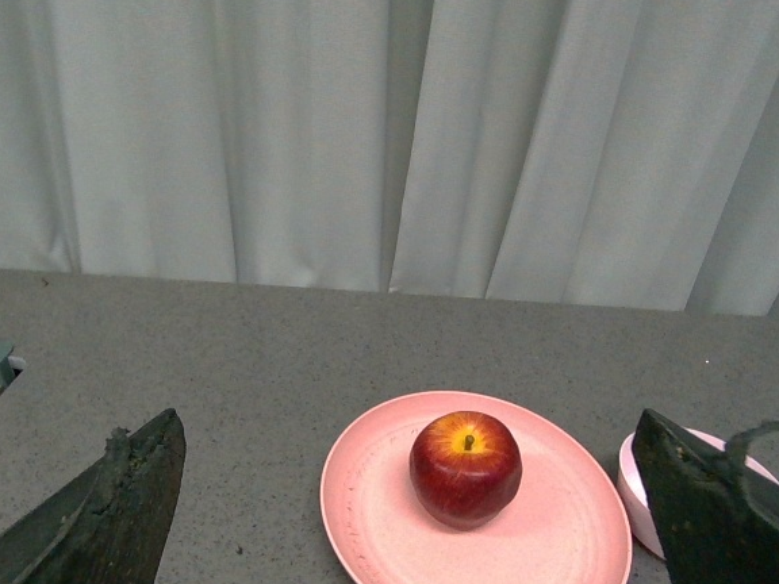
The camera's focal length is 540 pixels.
<question>Say right or left: where is the apple relative to the gripper jaws in the photo?</question>
<answer>Right.</answer>
<question>Seen in this image, does the gripper lie left or right of the plate at (533,577)?</question>
<answer>Left.</answer>
<question>Image question: is the apple up or down from the plate at (533,577)?</question>
<answer>Up.</answer>
